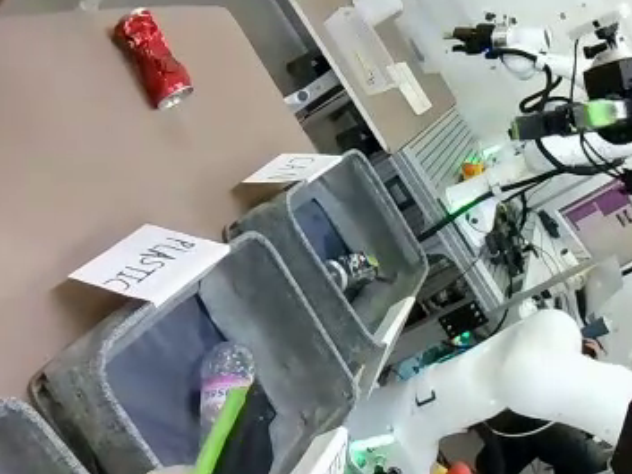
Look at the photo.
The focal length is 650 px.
point (x=339, y=431) range from camera (inches): 25.2
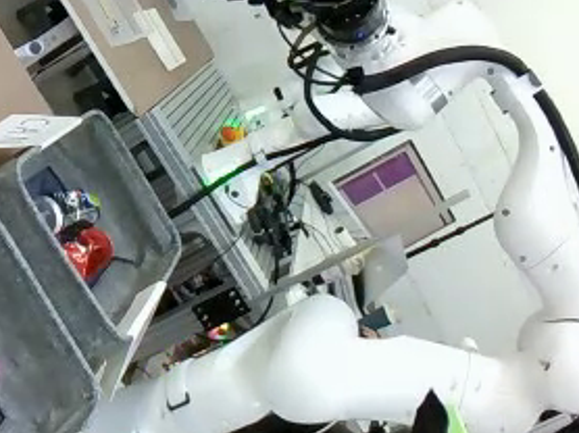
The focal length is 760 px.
point (x=250, y=26) range from camera (inches): 132.4
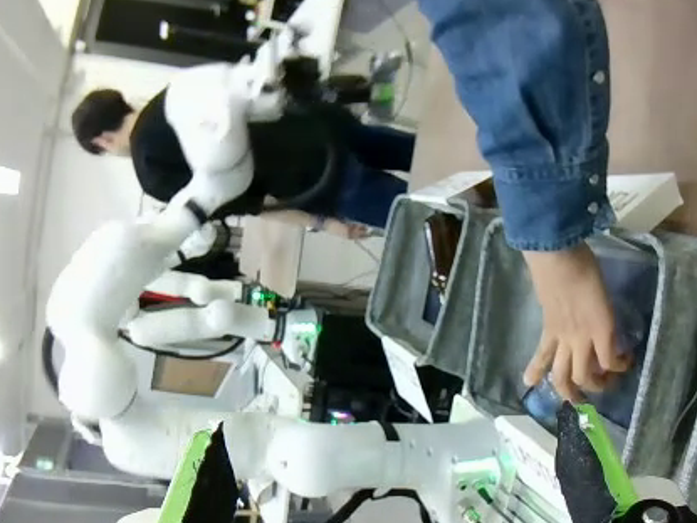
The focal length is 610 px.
point (x=286, y=390) range from camera (inches): 85.0
